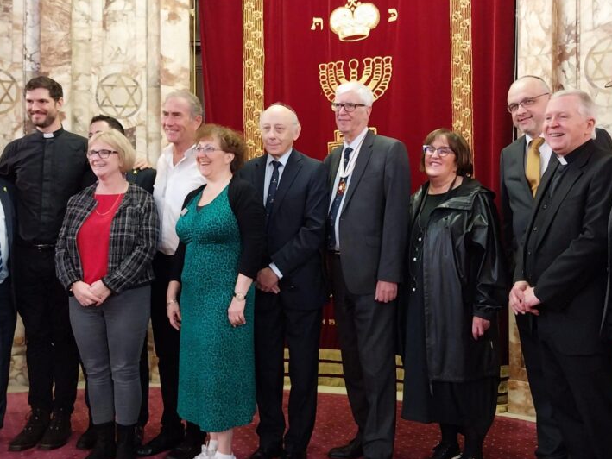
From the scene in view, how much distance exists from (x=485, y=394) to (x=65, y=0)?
4.09 m

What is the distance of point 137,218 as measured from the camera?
353cm

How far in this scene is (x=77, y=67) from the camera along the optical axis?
18.8 feet

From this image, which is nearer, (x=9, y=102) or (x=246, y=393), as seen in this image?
(x=246, y=393)

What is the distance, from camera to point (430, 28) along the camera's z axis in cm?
532

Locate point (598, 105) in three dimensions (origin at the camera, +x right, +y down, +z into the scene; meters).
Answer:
(1.73, -0.73, 4.52)

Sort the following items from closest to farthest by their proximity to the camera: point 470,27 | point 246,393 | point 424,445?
point 246,393 → point 424,445 → point 470,27

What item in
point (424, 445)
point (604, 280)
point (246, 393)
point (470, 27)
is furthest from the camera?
point (470, 27)

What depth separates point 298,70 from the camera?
18.6ft

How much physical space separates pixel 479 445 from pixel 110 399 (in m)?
1.74

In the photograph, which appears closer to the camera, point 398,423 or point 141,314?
point 141,314

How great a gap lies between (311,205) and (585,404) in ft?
4.78

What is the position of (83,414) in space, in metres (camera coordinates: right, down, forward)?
(-1.33, 1.10, 4.59)

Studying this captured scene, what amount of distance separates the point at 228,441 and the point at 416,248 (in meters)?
1.22

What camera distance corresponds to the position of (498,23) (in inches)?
199

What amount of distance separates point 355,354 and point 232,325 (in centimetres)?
64

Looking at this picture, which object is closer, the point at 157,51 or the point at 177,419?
the point at 177,419

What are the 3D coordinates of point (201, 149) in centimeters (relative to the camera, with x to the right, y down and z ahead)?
(-46, -35, 340)

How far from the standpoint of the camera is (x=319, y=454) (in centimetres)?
388

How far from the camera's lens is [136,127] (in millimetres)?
5796

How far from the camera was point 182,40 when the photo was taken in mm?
5777

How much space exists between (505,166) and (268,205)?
1.21m

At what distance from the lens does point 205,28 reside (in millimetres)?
5837
